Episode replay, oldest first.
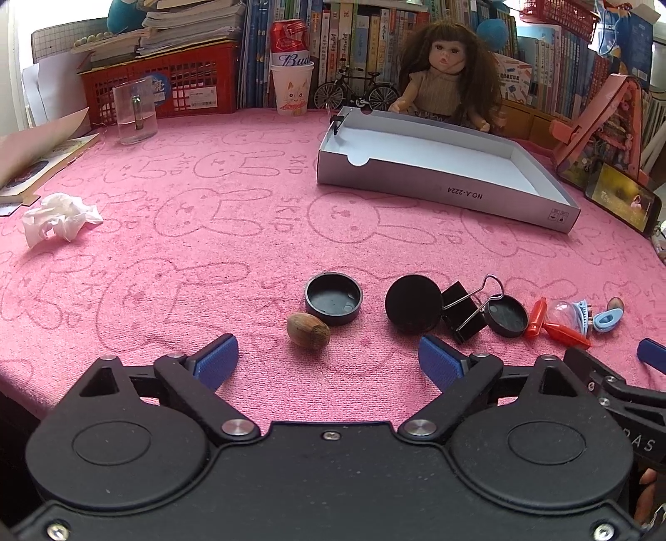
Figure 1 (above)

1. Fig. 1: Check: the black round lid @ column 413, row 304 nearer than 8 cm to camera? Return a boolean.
false
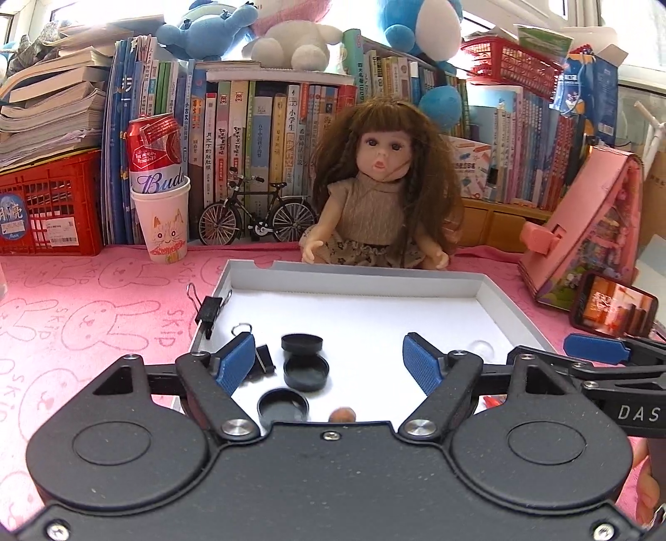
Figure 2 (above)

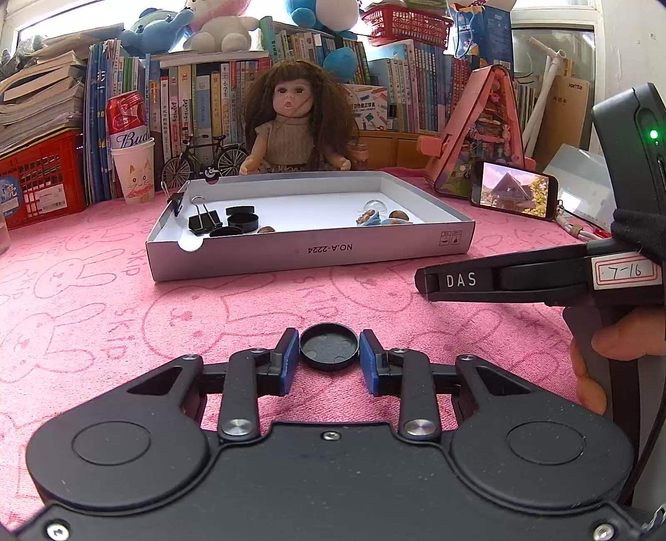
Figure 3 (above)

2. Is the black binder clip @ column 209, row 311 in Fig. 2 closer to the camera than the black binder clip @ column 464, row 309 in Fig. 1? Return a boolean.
false
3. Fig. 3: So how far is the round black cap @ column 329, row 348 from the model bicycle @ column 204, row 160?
48.5 cm
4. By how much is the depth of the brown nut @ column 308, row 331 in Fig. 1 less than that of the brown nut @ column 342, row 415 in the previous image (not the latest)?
2.5 cm
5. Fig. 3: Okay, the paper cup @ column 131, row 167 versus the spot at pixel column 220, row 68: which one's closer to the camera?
the paper cup @ column 131, row 167
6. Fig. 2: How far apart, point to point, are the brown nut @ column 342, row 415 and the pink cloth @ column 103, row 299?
27.5 cm
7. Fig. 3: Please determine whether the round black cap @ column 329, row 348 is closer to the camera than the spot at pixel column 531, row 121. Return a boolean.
true
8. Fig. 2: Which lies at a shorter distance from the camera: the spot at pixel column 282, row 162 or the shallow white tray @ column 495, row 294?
the shallow white tray @ column 495, row 294
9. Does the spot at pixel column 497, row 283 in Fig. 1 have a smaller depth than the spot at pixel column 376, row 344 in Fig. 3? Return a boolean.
false
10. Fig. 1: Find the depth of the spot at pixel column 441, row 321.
18.4 cm
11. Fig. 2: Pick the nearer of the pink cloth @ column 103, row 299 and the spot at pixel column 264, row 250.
the pink cloth @ column 103, row 299
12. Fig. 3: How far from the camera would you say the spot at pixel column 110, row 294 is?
20.6 cm
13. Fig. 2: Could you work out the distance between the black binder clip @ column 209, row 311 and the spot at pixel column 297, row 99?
32.3 cm
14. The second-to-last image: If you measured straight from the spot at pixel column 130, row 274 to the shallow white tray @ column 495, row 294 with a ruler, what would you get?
43.9 cm
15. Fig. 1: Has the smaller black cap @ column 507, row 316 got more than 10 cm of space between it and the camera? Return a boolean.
true
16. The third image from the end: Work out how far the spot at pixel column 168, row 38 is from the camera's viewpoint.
42.1 cm
